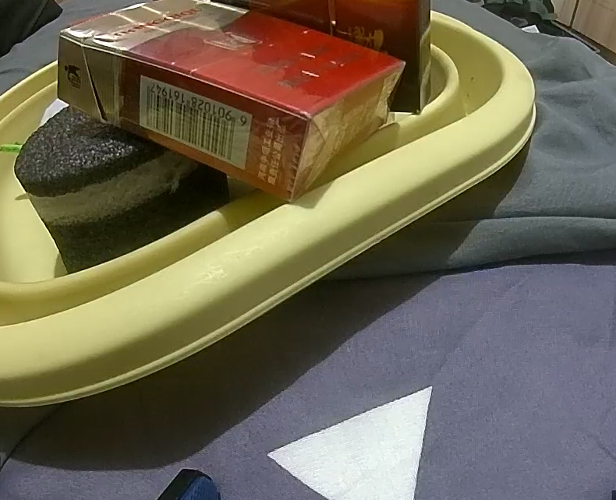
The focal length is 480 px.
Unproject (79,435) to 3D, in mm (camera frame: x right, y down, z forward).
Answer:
(-68, 49, 119)

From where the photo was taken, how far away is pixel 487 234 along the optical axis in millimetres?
154

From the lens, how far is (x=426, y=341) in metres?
0.137

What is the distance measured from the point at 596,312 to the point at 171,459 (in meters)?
0.141

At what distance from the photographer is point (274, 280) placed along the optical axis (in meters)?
0.100

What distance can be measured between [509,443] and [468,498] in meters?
0.020

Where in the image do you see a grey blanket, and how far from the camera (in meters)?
(608, 180), 0.157 meters

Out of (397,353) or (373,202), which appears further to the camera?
(397,353)

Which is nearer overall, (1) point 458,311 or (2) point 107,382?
(2) point 107,382

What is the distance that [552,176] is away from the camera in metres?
0.161

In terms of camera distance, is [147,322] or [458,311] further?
[458,311]

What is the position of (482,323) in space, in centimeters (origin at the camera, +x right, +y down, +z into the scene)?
(5.4, 2.2, 14.0)

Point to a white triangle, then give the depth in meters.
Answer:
[370,468], 0.108 meters

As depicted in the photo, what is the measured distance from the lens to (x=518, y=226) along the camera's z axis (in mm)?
153

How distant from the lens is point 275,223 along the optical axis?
0.337ft

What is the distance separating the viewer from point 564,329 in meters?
0.136

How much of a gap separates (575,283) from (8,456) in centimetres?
19.7

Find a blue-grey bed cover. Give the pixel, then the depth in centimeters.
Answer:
(569, 351), 12.9 centimeters

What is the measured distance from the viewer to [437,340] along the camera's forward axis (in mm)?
137

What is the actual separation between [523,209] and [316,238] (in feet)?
0.293
